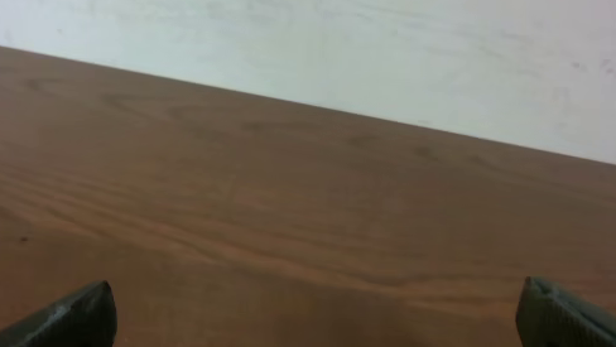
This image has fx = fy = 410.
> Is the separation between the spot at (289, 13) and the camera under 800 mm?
Yep
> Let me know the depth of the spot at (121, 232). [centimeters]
That's 33.8 cm.
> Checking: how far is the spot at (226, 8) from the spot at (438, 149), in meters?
About 0.349 m, straight-line.
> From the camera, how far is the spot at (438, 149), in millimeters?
The depth is 547 mm.
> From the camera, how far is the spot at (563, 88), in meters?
Roughly 0.548 m from the viewpoint.
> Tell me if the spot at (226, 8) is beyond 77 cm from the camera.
Nope
